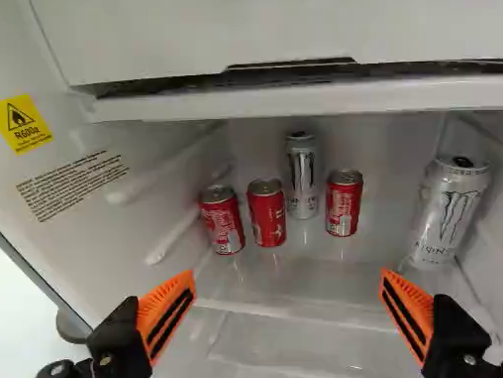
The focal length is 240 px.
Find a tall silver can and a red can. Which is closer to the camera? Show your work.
Tall silver can: at (454, 184), depth: about 25.6 cm
Red can: at (265, 194), depth: about 34.2 cm
Compare the depths: 25.6 < 34.2
Closer: tall silver can
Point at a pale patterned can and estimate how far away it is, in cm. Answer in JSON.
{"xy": [219, 199], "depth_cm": 33.9}
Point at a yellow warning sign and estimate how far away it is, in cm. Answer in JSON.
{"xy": [16, 117], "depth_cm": 15.2}
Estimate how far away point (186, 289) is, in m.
0.171
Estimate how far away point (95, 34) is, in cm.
14.6
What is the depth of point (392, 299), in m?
0.159
